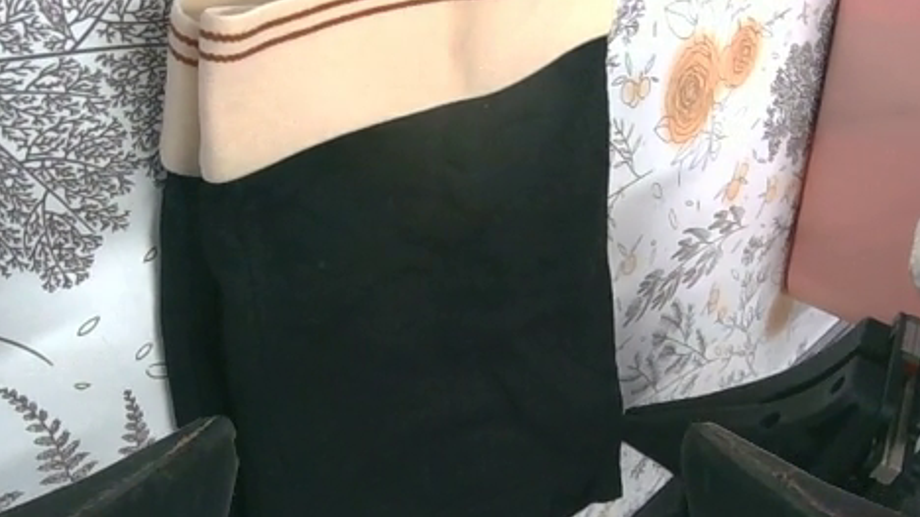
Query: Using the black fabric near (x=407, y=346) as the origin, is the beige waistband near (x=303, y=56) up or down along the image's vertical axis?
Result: Up
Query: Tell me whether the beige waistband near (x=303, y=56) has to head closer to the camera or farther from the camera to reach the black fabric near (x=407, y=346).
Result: Farther
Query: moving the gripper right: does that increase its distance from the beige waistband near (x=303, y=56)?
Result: Yes
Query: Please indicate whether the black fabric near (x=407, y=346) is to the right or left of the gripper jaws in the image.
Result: Left
